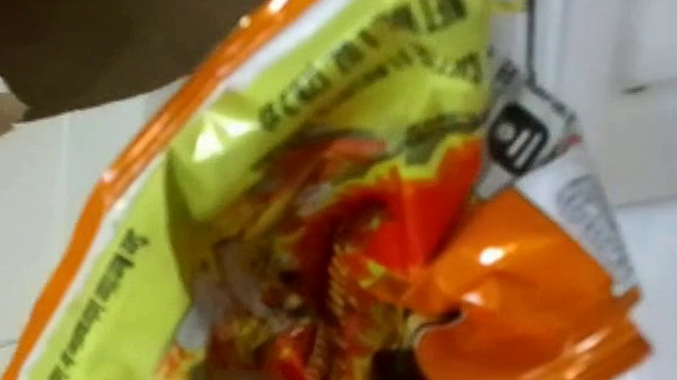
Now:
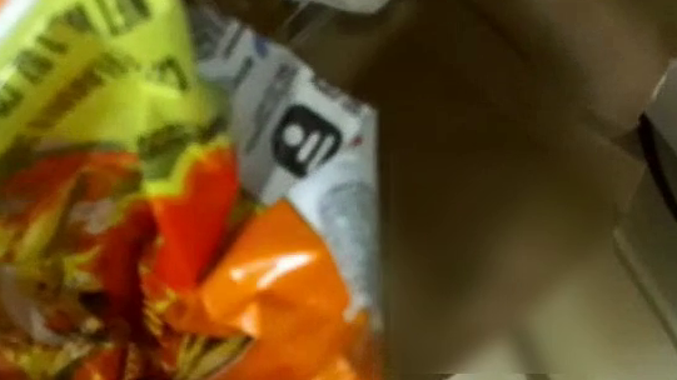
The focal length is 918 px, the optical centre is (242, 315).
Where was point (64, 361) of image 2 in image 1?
moved
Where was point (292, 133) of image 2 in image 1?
moved
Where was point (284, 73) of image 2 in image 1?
moved
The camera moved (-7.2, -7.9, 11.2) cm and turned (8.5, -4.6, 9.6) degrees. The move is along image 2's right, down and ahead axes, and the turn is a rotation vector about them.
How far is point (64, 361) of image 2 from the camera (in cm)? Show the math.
Match in image 1: it moved, so can't triangulate
Estimated depth ≈ 15.0 cm
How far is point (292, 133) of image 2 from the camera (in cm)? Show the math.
Match in image 1: it moved, so can't triangulate
Estimated depth ≈ 13.1 cm
